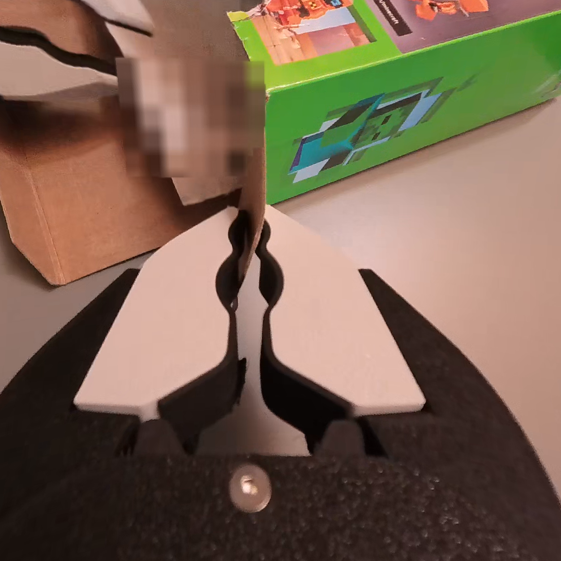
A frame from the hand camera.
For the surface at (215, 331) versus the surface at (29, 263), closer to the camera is the surface at (215, 331).
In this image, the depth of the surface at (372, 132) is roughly 16.2 cm.
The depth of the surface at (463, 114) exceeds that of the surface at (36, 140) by 2.7 cm.
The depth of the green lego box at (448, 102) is 17.2 cm.
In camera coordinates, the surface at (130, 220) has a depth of 17.6 cm.
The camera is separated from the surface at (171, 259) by 9.7 cm.
